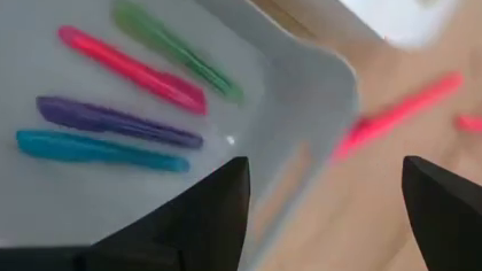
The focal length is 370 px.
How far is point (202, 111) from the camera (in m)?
0.226
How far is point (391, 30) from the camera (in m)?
0.182
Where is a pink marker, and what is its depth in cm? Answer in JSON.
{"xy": [373, 126], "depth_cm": 26.9}
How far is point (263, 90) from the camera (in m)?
0.240
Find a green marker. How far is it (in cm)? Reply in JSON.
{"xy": [138, 23], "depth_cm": 21.0}
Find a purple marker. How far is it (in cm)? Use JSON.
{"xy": [79, 115], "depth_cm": 20.4}
